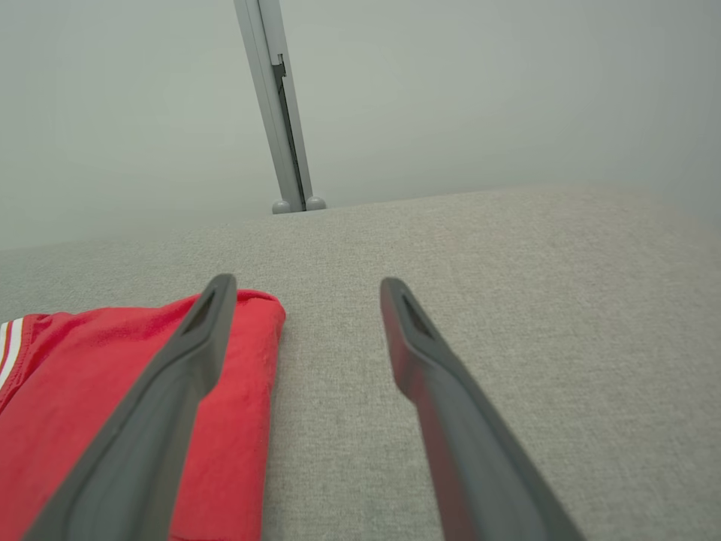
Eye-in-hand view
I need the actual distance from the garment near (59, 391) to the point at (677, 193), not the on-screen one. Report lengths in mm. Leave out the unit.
942
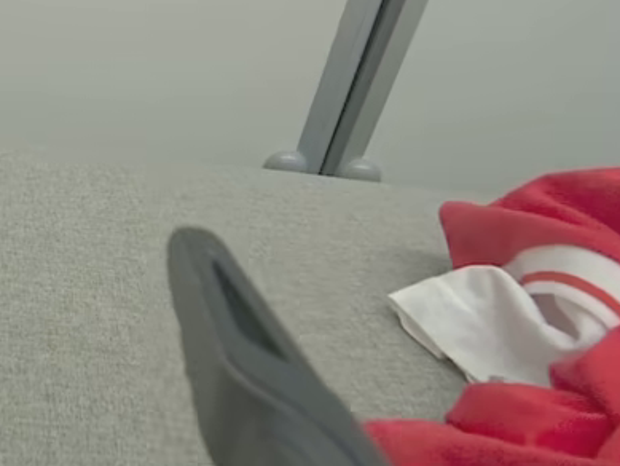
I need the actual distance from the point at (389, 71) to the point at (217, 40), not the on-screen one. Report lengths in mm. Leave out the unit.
157
